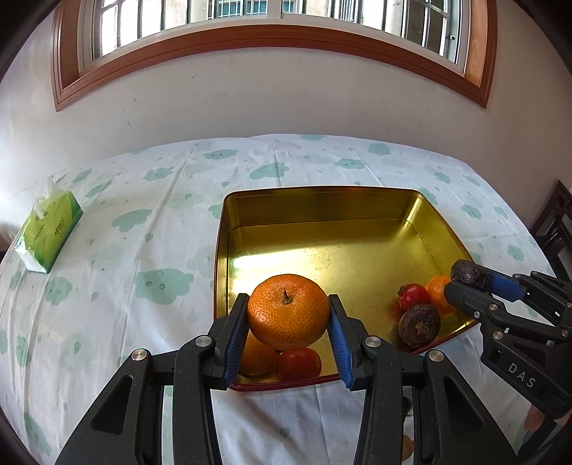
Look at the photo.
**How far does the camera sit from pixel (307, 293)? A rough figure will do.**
roughly 0.10 meters

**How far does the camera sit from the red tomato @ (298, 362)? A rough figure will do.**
roughly 0.13 meters

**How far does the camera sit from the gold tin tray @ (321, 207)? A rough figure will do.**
roughly 0.24 meters

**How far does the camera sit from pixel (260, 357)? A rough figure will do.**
roughly 0.13 meters

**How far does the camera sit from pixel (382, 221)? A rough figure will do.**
roughly 0.27 meters

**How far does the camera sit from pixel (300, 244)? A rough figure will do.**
roughly 0.23 meters

